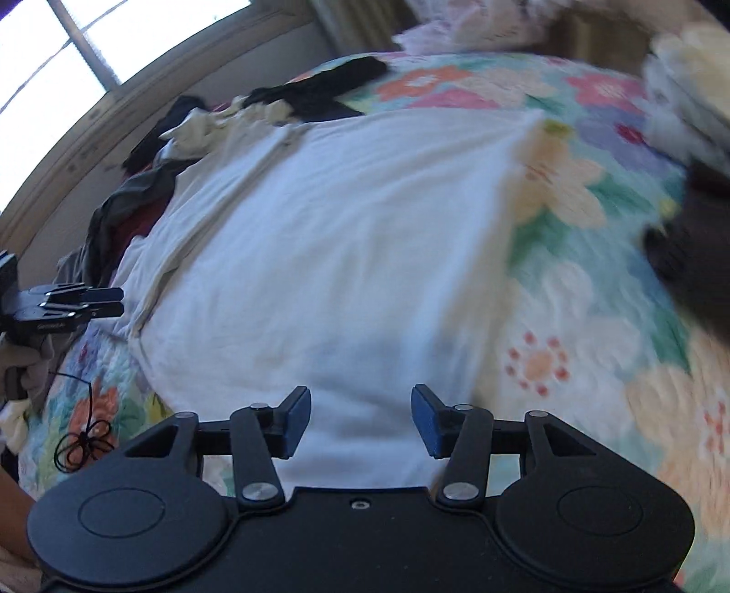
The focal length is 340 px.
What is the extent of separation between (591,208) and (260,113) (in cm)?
63.8

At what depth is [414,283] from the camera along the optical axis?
0.27 m

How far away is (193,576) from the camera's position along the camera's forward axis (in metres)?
0.03

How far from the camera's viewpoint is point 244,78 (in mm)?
1041

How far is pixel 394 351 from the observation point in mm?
240

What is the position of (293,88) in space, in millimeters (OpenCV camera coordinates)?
(-147, -504, 623)

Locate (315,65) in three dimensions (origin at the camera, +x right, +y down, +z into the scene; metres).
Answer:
(-0.189, -1.088, 1.174)

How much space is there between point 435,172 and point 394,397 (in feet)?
0.79

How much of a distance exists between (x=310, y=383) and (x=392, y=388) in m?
0.06

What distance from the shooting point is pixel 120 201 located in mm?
559

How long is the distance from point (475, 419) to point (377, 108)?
55.2 centimetres

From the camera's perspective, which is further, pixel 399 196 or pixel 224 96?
pixel 224 96

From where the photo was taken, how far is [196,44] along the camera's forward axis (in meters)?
0.87

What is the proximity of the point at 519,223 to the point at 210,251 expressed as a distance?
1.200 ft

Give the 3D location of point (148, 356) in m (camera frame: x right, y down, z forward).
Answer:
(-0.252, 0.048, 0.348)

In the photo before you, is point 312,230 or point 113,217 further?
point 113,217

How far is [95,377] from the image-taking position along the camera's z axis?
0.40 metres

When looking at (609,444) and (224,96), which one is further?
(224,96)

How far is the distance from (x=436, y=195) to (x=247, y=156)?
39.3cm

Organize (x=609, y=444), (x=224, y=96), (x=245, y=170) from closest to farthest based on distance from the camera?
(x=609, y=444), (x=245, y=170), (x=224, y=96)

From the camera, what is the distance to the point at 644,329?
0.558 ft

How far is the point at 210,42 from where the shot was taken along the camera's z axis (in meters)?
0.88

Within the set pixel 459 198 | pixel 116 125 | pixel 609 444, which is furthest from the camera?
pixel 116 125
